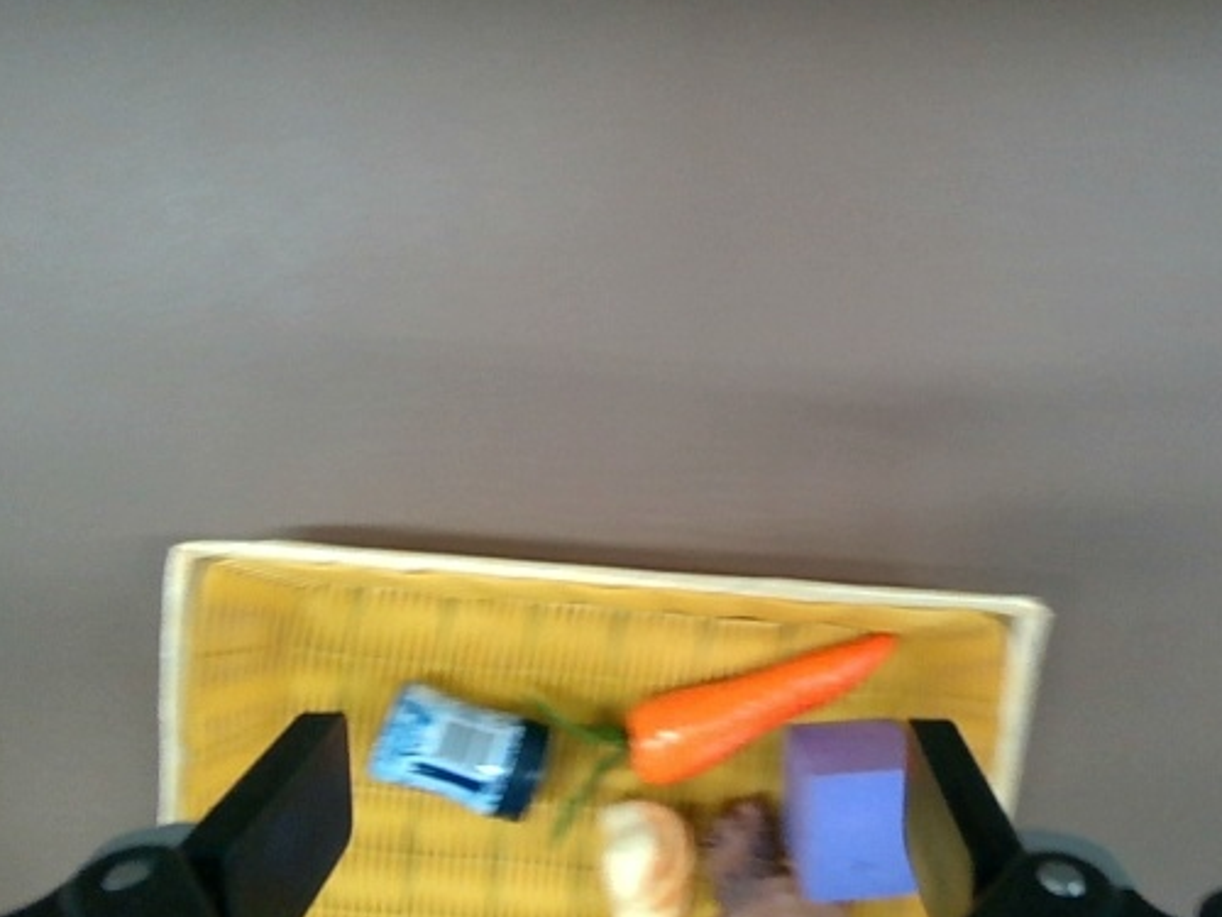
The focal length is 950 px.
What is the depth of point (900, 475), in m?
0.49
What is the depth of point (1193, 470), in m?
0.50
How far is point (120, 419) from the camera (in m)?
0.46
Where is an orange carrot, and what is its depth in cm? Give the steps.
Position in the image: (685, 732)
Opposite edges: (631, 750), (870, 671)
Apparent size = sqrt((870 - 631)^2 + (750 - 671)^2) = 252 px
True size ≈ 12.5 cm
Distance = focal length * true size / apparent size = 950 * 12.5 / 252 = 47.1 cm
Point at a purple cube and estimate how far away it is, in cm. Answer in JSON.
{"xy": [844, 764], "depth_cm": 44.9}
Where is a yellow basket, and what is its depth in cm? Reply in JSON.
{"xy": [279, 629], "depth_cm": 46.4}
